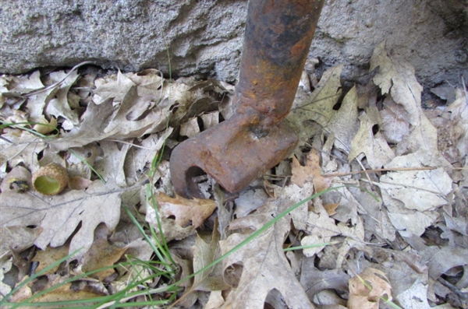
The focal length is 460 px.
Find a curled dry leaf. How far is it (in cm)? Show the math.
Location: (186, 209)
Edge pixels: (159, 205), (212, 212)
Span in the image = √((212 - 159)² + (212 - 205)²) = 53 px
True span ≈ 2.8 cm
Depth = focal length · true span / span in the image = 460 · 2.8 / 53 = 24.3 cm
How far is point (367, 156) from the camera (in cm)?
26.5
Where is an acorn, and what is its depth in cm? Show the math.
Location: (51, 179)
Edge pixels: (33, 185), (67, 173)
Span in the image = √((67 - 33)² + (185 - 173)²) = 36 px
True span ≈ 2.0 cm
Depth = focal length · true span / span in the image = 460 · 2.0 / 36 = 25.6 cm
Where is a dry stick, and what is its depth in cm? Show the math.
Location: (387, 170)
Edge pixels: (323, 174), (465, 168)
Span in the image = √((465 - 323)² + (174 - 168)²) = 142 px
True span ≈ 7.9 cm
Depth = focal length · true span / span in the image = 460 · 7.9 / 142 = 25.6 cm
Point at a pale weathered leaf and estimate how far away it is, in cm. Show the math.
Location: (113, 122)
Edge pixels: (49, 142), (168, 108)
Span in the image = √((168 - 49)² + (142 - 108)²) = 124 px
True span ≈ 7.5 cm
Depth = focal length · true span / span in the image = 460 · 7.5 / 124 = 27.8 cm
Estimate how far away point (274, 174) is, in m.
0.268
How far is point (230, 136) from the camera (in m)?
0.229
